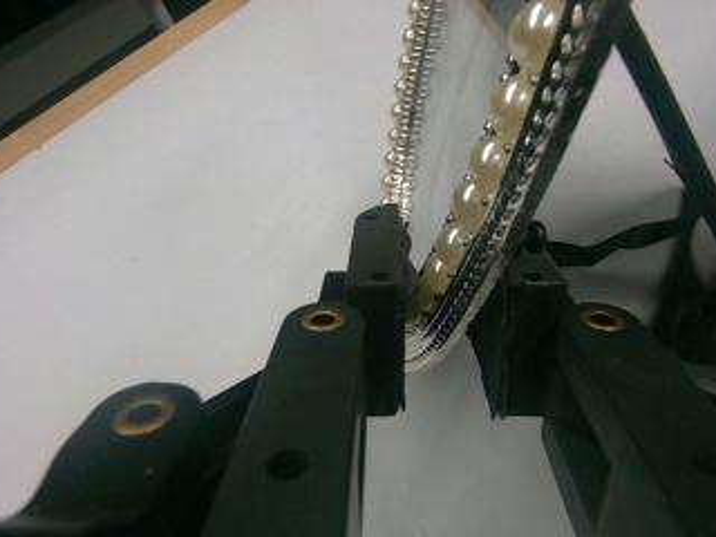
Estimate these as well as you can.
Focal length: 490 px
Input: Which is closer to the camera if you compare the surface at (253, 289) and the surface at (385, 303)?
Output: The surface at (385, 303).
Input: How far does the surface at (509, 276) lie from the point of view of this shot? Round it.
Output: Its depth is about 0.08 meters.
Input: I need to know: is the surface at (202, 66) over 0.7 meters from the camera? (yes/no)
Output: no
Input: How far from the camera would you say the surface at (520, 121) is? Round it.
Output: Its depth is about 0.07 meters.
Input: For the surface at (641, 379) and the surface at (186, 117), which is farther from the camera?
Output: Probably the surface at (186, 117).
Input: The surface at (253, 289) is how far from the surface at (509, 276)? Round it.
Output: About 0.13 meters.
